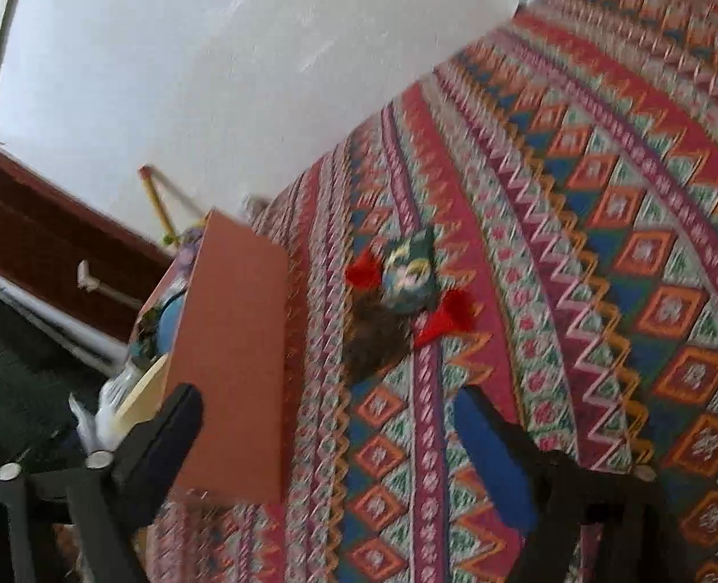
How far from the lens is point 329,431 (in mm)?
274

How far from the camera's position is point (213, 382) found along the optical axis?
0.28 m

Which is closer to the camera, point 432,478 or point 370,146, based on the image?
point 432,478

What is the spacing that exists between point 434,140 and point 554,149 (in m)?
0.16

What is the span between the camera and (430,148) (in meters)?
0.36

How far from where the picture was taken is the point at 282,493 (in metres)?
0.27

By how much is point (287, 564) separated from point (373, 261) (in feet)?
0.93

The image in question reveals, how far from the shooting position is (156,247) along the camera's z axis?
0.87 meters

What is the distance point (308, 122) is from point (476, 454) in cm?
63.5

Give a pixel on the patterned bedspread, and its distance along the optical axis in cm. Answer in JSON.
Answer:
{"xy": [586, 228], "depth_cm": 19.4}

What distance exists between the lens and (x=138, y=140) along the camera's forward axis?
0.61m

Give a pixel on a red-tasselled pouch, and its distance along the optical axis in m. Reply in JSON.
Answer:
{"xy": [406, 274], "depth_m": 0.281}

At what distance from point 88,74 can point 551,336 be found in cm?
86.2

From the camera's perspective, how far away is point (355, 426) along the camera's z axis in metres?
0.26

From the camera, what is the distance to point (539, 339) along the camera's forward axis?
19.0 cm

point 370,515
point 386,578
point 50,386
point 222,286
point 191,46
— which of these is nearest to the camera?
point 386,578

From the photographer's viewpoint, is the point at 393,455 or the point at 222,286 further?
the point at 222,286

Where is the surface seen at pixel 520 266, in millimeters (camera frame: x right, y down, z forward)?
(109, -17, 221)

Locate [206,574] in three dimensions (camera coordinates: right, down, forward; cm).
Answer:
(-16.0, 31.9, 27.4)
